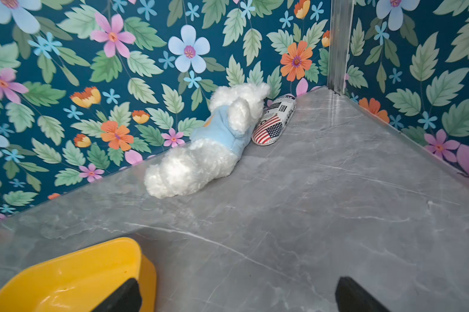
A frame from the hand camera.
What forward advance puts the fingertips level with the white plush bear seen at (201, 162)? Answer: The white plush bear seen at (201, 162): 8.7 inches.
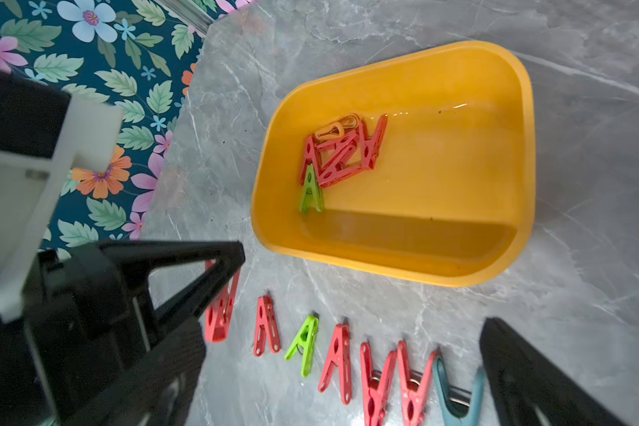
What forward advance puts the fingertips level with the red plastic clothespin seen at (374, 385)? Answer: The red plastic clothespin seen at (374, 385): 2.9 inches.
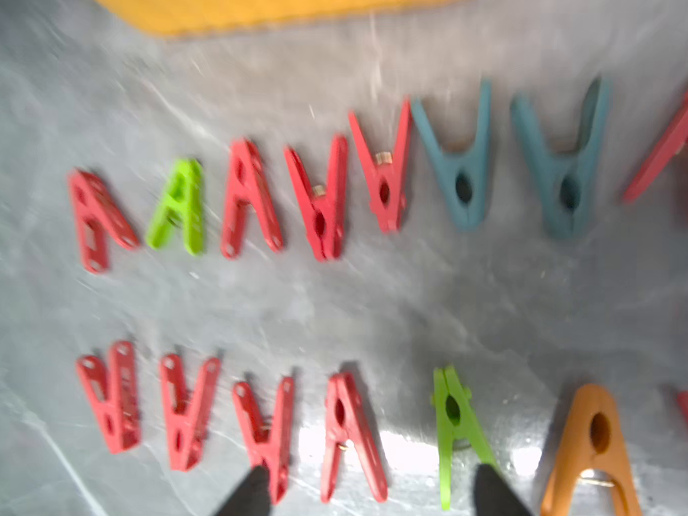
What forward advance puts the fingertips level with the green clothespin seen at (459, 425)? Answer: The green clothespin seen at (459, 425): 1.6 inches.
